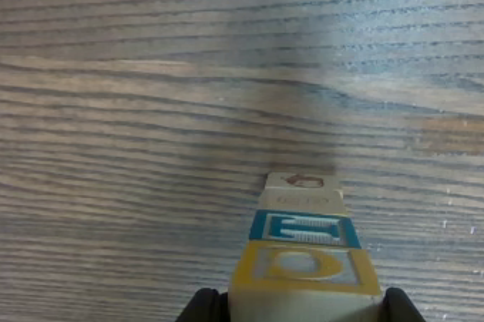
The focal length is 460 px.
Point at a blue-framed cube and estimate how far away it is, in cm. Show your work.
Location: (283, 225)
Endpoints: (253, 223), (355, 232)
Apparent span = sqrt((355 - 253)^2 + (232 - 223)^2) = 102 px
True span: about 2.8 cm
Distance from the camera = focal length * true span / apparent span = 460 * 2.8 / 102 = 12.6 cm
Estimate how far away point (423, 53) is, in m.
0.197
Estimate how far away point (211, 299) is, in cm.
8.5
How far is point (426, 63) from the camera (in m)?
0.197
